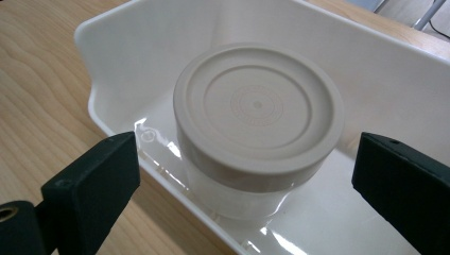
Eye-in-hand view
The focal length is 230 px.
[request] Q: distance between the tray at pixel (139, 41) and the lid at pixel (258, 103)?
[reply] Somewhere around 10.5 cm.
[request] How wide must the gripper open to fit around the lid at pixel (258, 103)?
[reply] My estimate is 7.3 cm.
[request] Please report the distance between the lens and the lid at pixel (258, 103).
[reply] Maybe 11.0 cm.
